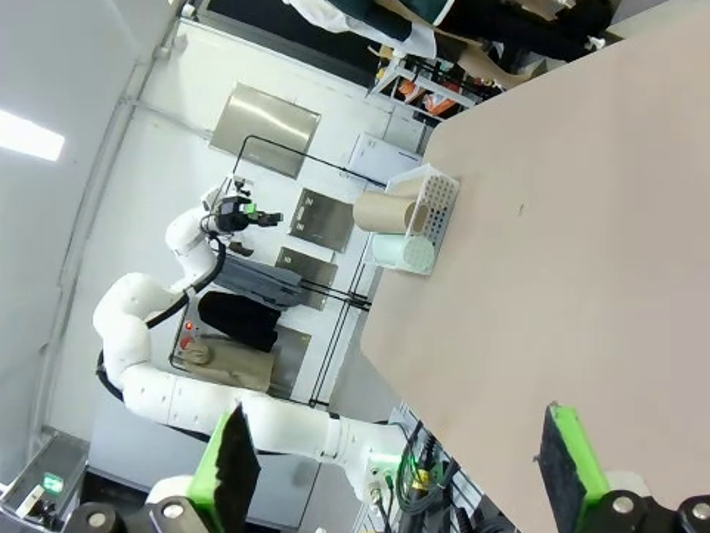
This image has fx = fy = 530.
What distance separates the surface at (639, 130) from the camera, in feet? Tell me briefly.
That's 1.7 feet.
camera to the surface at (19, 386) distance pls
Use feet. Tell me briefly.
Maybe 11.1 feet.
Estimate how far the surface at (174, 152) lies from the surface at (67, 251) in the physical scene. Use feet. Tell me briefly.
~3.8 feet
Can you tell how far the surface at (43, 501) is from the camera, in feet? Tell me briefly.
I'd estimate 11.7 feet.
Can you measure the surface at (291, 124) to the surface at (19, 386), in feet? Tell me briefly.
They're about 9.7 feet apart.
